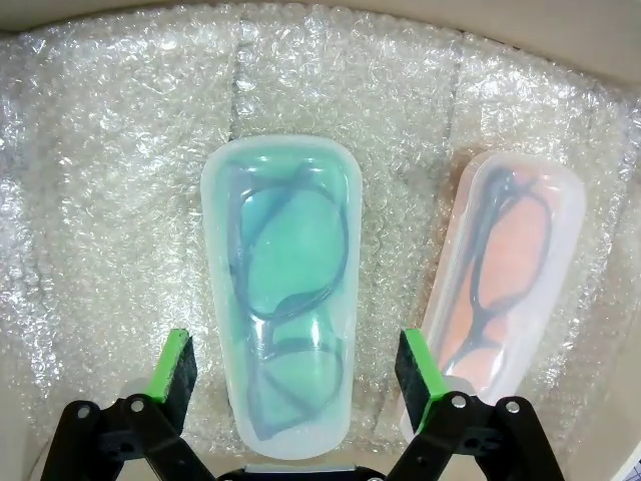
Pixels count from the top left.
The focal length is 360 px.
If you measured straight from the mint green case at pixel (285, 292) to the pale pink case at pixel (506, 260) with a ruler, what would you get, in centimeters?
9.4 cm
Tell me if the surface at (471, 444) is farther away than the mint green case at pixel (285, 292). Return a boolean.
False
what depth is the surface at (552, 346) at
In centimeters, please.
17.7 cm
i need the depth for the pale pink case at pixel (506, 260)
In centimeters, please.
14.0 cm
